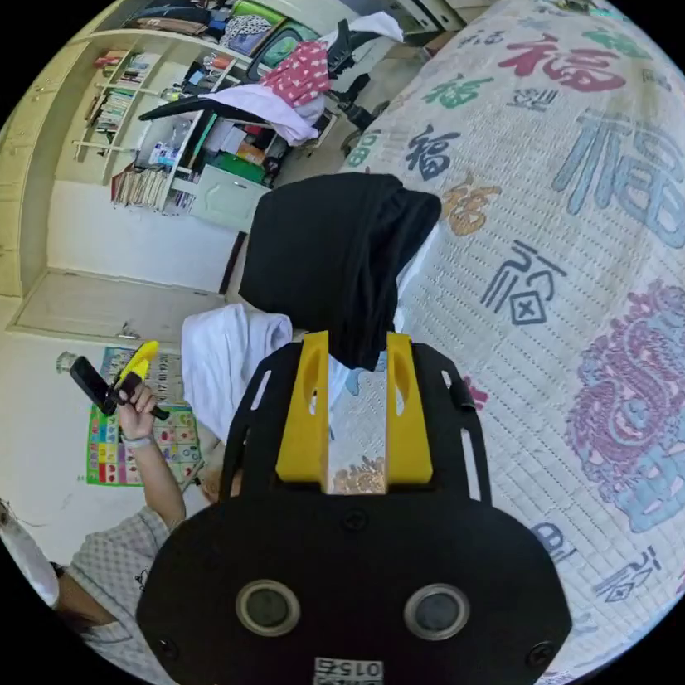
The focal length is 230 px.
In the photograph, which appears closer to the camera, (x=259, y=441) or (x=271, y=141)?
(x=259, y=441)

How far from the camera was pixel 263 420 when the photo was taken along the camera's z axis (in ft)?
0.25

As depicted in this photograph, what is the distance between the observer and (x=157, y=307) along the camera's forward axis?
1795mm

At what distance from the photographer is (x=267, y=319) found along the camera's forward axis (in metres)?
0.23

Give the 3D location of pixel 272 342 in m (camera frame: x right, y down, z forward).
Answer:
(-0.073, 0.000, 0.235)

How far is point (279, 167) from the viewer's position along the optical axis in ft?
5.60

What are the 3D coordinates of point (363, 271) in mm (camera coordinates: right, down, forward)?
(19, -65, 207)

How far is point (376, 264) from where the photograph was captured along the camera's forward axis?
0.21 meters

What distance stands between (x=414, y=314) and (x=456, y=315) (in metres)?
0.04

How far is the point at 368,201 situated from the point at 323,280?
0.305 feet

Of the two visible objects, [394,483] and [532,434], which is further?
[532,434]

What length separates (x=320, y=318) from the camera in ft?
0.81

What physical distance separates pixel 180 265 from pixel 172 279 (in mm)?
183

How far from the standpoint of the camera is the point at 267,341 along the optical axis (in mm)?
232

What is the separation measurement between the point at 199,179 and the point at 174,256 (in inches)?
36.10

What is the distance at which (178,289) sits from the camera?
2.13 metres

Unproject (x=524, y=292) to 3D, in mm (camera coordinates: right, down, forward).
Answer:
(144, -40, 148)

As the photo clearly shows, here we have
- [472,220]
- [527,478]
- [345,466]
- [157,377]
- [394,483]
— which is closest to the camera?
[394,483]

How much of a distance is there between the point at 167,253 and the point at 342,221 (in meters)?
2.41

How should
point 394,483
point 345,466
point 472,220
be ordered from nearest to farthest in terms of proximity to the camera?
1. point 394,483
2. point 472,220
3. point 345,466

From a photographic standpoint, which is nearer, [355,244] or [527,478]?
[527,478]

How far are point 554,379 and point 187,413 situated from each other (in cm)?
167.9

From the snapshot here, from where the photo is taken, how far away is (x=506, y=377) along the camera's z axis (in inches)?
6.15
